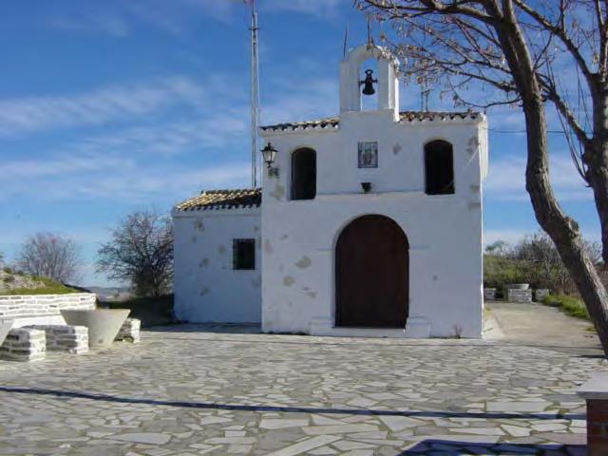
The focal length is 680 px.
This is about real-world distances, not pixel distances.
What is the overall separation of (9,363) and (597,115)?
9035 millimetres

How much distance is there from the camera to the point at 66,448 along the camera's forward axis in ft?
18.1

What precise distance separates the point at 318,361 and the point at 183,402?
3613 mm

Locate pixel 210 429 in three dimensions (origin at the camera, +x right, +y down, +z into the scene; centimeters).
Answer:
(-85, 184, 616)

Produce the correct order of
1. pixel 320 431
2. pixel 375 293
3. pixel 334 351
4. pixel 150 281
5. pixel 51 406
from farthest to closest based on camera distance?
pixel 150 281 → pixel 375 293 → pixel 334 351 → pixel 51 406 → pixel 320 431

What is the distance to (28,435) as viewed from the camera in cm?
595

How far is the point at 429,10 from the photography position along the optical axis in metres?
5.61

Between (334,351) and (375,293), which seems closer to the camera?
(334,351)

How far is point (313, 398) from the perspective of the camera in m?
7.58

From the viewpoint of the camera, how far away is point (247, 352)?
1180cm

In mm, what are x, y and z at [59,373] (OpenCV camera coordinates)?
(-3385, 2018, 9352)

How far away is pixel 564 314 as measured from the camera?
20.4 meters

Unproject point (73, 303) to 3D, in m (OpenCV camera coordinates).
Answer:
(-4.77, 1.57, 14.01)

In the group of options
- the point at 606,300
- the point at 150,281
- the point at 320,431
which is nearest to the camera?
the point at 606,300

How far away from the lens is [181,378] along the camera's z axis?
9.01m

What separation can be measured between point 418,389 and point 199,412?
8.86 feet

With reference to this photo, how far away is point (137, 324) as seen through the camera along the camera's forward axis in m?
13.5

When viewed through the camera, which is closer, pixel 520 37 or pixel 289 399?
pixel 520 37

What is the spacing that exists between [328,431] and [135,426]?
5.92 ft

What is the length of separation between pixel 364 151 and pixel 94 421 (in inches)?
390

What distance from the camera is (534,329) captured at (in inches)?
632

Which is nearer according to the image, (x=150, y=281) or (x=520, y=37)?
(x=520, y=37)

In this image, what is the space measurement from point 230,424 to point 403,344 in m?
7.21
